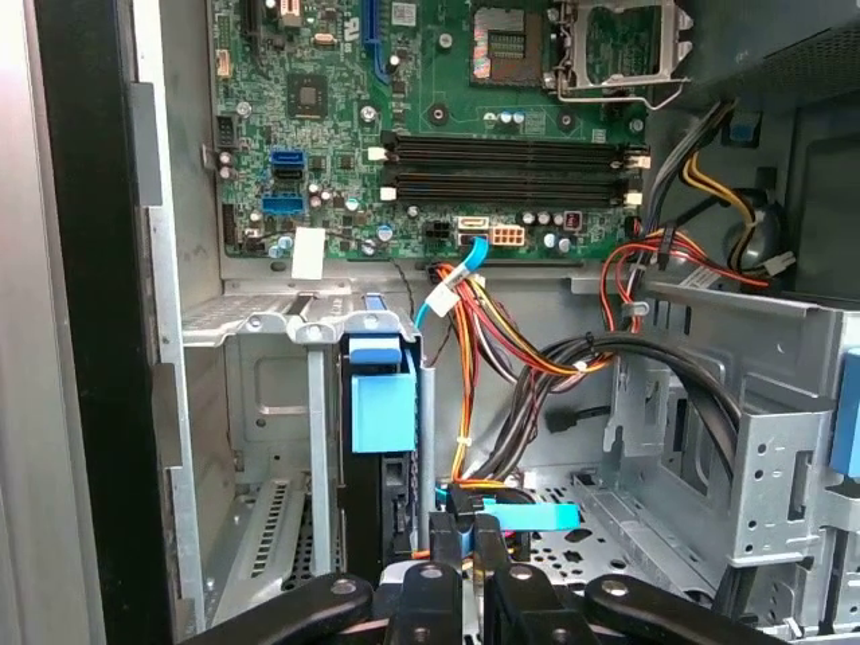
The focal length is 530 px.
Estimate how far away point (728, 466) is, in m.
0.228
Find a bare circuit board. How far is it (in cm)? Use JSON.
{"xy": [398, 126], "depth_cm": 29.4}
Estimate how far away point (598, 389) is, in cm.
35.4
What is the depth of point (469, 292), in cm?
27.2
